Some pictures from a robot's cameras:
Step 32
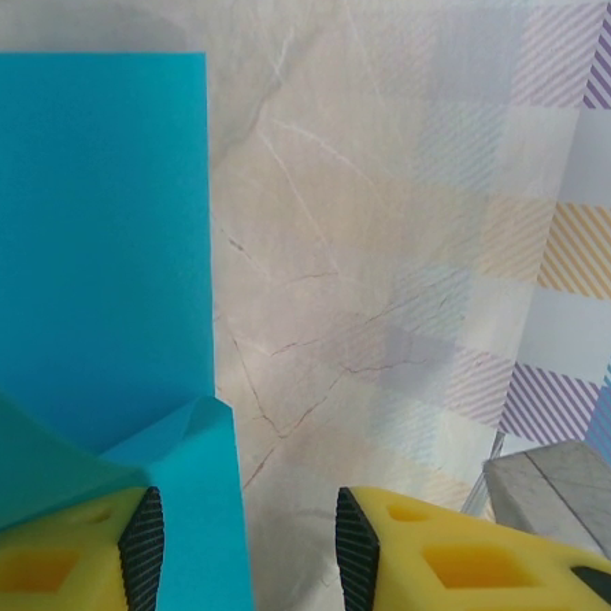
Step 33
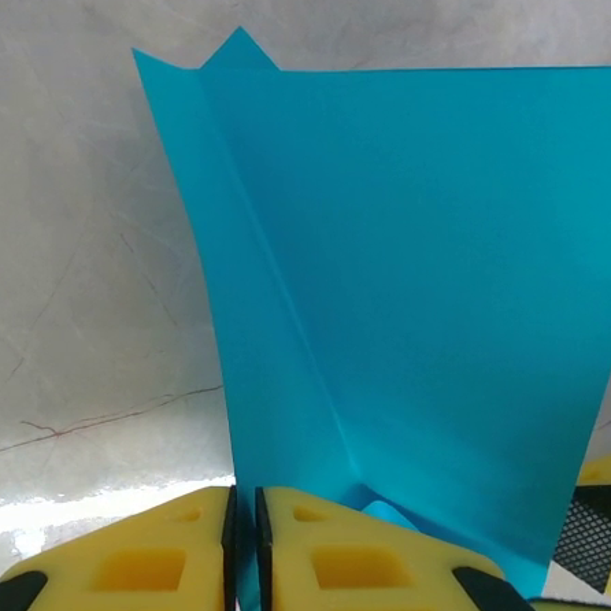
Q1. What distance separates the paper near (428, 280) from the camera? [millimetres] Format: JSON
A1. {"answer_mm": 96}

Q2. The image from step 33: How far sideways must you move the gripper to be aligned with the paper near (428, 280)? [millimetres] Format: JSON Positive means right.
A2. {"right_mm": 32}

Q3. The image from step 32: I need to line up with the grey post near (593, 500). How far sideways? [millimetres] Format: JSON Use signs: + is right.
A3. {"right_mm": 70}

